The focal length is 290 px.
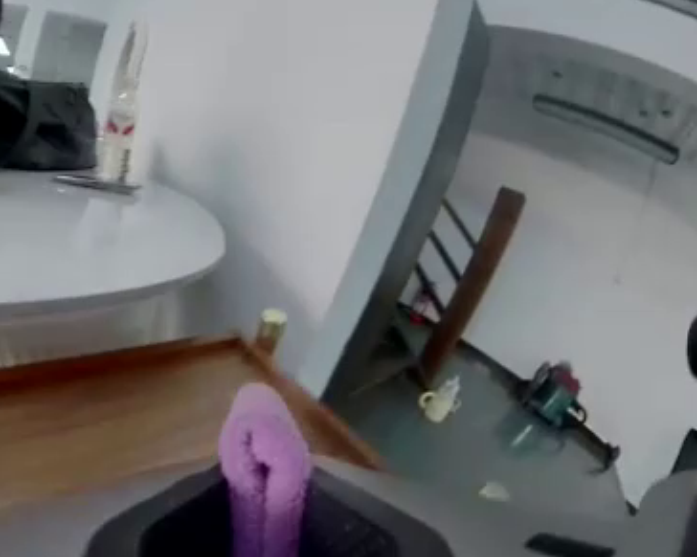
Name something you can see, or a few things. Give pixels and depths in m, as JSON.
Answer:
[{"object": "cloth", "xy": [267, 458], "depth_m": 0.075}]

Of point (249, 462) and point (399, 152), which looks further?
point (399, 152)

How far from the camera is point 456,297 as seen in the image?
5.271 feet

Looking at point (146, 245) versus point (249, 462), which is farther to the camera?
point (146, 245)

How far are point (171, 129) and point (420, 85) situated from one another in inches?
28.79

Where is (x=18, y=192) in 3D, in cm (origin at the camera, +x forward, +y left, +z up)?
(21.0, 40.3, 13.3)

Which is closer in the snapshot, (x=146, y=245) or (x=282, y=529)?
(x=282, y=529)

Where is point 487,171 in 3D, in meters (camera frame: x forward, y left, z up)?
(2.566, -1.255, 0.949)

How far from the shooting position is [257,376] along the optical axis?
220mm

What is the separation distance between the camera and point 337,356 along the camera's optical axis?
50.3 cm

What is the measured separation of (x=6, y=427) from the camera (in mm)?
71

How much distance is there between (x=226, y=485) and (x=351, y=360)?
0.488 metres

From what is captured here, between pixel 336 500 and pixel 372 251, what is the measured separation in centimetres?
37.4

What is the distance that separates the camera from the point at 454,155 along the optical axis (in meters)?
0.481

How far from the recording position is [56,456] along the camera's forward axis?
0.266ft

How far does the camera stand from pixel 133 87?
1.286ft

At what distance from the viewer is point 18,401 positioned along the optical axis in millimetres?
87

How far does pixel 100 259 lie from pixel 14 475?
14.6cm
